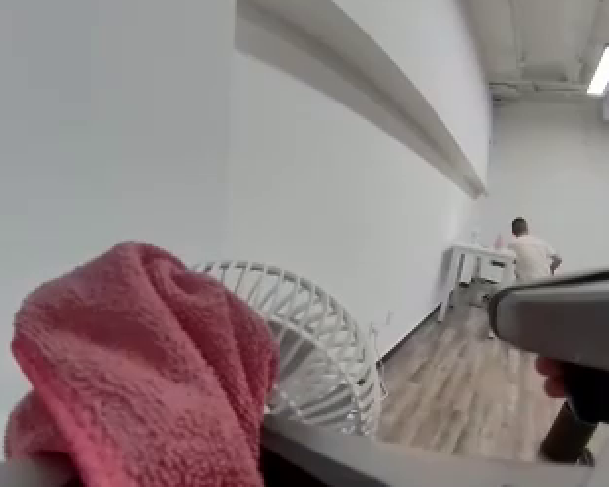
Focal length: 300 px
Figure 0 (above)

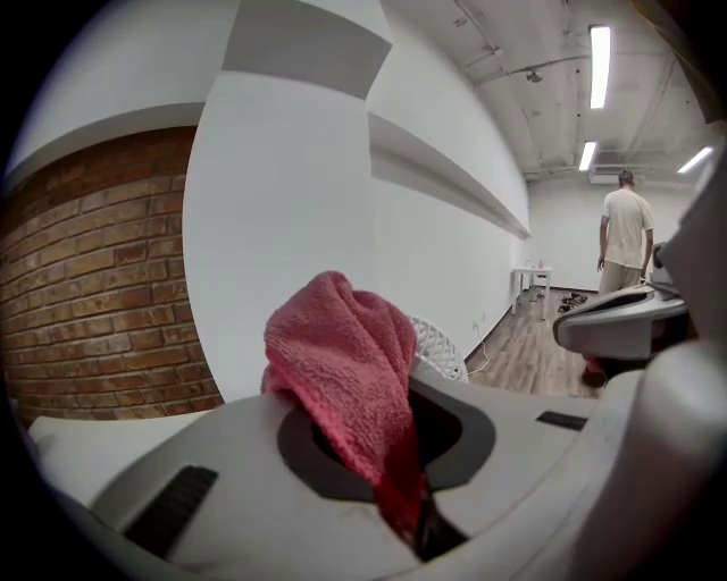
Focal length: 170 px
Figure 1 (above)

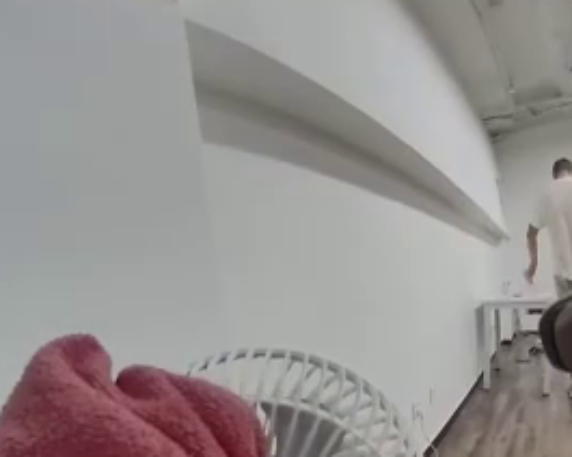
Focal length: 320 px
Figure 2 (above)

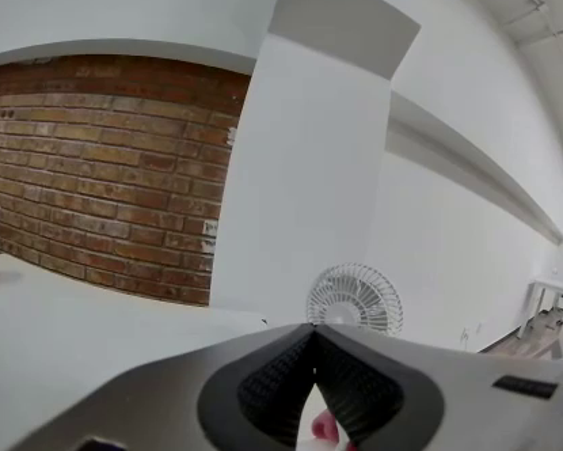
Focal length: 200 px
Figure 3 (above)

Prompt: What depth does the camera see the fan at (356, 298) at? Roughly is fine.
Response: 25 centimetres

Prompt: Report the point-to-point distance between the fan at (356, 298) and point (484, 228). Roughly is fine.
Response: 135 centimetres

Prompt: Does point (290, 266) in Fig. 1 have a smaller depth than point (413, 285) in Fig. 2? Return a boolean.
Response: true

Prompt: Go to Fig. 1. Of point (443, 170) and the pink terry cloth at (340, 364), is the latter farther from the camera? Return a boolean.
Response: false

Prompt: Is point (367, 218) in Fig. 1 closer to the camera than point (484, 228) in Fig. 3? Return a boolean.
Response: true

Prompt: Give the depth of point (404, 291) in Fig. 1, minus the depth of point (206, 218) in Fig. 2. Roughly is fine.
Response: 33 centimetres

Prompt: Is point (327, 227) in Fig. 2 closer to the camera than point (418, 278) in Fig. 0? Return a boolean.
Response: true

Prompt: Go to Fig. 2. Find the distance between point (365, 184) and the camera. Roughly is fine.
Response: 126 centimetres

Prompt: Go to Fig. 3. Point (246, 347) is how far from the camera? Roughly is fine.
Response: 8 centimetres

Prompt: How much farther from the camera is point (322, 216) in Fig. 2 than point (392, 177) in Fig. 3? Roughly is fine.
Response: 25 centimetres

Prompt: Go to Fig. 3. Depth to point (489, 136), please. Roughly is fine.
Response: 66 centimetres

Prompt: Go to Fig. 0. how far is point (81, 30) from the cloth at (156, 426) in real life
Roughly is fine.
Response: 38 centimetres

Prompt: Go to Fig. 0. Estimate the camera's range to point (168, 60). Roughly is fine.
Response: 31 centimetres

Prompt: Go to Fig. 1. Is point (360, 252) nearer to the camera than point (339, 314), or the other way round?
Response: point (339, 314)

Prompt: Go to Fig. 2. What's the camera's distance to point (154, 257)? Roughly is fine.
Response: 36 centimetres

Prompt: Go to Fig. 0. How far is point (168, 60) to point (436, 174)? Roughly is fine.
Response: 215 centimetres

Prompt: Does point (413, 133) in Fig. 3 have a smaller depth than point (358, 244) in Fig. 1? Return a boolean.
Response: false

